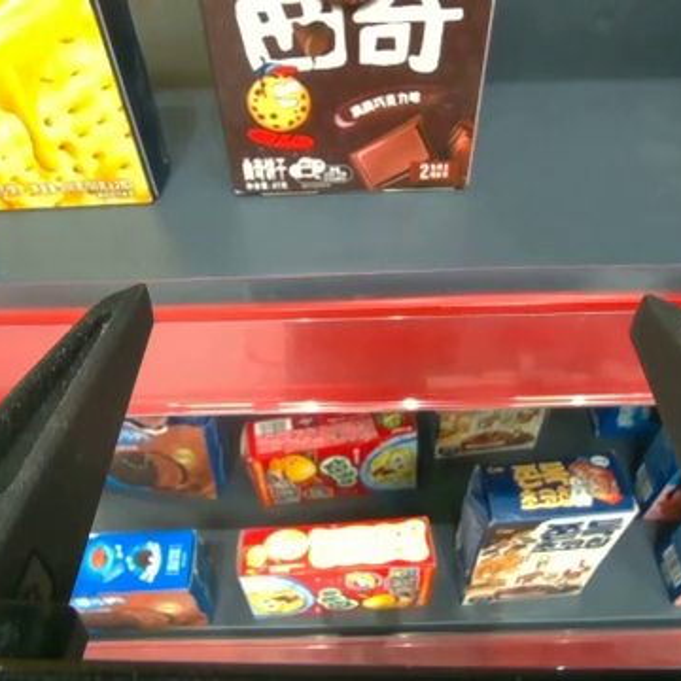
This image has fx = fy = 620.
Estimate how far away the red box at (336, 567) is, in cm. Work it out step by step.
Physical size ≈ 15.4 cm
Edge pixels: (239, 574), (433, 561)
Size in pixels = √((433 - 239)² + (574 - 561)²) = 194 px
Depth = focal length × physical size / size in pixels = 620 × 15.4 / 194 = 49.2 cm
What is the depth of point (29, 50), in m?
0.19
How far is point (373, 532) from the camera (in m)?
0.50
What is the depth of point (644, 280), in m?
0.21
